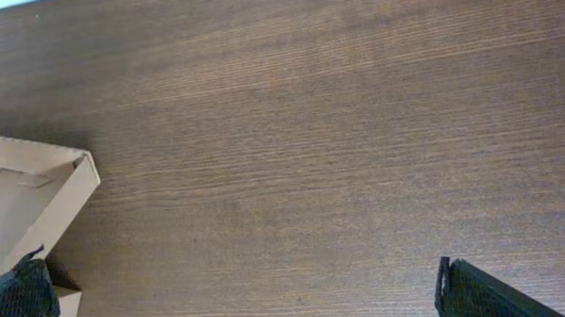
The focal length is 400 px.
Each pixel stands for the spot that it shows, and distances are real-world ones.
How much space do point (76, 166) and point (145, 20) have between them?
0.17m

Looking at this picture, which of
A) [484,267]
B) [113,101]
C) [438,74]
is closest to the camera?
[484,267]

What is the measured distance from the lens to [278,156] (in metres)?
0.37

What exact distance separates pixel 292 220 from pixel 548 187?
207 mm

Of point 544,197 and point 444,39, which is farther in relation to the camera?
point 444,39

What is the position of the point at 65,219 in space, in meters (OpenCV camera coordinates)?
(-0.193, 0.055, 0.343)

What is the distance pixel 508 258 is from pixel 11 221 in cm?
41.3

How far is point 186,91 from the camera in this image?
39.0 cm

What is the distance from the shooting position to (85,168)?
359 millimetres

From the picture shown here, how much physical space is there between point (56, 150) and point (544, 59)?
43.7cm

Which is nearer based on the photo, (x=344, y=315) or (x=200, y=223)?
(x=344, y=315)

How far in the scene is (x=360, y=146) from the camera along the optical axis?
1.184 feet

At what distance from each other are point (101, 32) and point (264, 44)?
183 millimetres

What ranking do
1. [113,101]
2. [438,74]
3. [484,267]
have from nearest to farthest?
[484,267], [438,74], [113,101]

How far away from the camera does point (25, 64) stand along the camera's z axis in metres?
0.42

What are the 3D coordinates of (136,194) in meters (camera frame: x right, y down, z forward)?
(-0.144, 0.035, 0.382)

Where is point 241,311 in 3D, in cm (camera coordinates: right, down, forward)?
(-3.6, 13.3, 35.4)

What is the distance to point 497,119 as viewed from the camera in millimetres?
349

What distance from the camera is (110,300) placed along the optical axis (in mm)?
371

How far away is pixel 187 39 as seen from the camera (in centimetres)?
39.8

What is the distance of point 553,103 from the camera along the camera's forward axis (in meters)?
0.34

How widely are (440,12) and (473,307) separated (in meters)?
0.34

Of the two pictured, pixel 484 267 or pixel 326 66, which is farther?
pixel 326 66
